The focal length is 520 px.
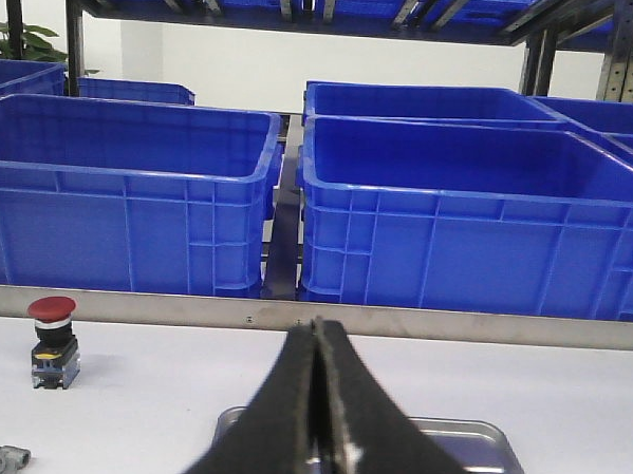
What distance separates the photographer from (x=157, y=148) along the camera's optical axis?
82.7 centimetres

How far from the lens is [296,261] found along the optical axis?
673mm

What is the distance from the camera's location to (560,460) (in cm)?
43.0

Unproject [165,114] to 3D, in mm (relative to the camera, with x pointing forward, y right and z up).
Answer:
(803, -235, 191)

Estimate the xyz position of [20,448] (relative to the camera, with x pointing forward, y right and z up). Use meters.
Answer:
(0.396, -0.223, -0.159)

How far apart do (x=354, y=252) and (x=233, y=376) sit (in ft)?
0.592

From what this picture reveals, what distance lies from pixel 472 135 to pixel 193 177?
0.473 m

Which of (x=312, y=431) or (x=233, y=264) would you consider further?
(x=233, y=264)

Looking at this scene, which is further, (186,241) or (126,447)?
(186,241)

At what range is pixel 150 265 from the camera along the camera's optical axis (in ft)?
1.908

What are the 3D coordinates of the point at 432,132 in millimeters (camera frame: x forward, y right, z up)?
(810, 181, 163)

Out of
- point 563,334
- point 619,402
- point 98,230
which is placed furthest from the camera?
point 563,334

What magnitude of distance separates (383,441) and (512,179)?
832mm

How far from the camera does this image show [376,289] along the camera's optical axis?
1.946 ft

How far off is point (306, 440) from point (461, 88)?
1.106 m

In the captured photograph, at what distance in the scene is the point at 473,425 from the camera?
1.462 feet

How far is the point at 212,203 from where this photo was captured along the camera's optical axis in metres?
0.542

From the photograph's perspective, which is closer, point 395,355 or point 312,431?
point 312,431

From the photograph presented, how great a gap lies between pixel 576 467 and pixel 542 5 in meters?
1.432

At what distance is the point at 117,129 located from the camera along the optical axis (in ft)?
2.668

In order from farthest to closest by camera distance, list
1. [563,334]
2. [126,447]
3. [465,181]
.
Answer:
[465,181]
[563,334]
[126,447]

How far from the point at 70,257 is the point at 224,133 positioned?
12.94 inches

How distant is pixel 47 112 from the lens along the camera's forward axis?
0.801 meters
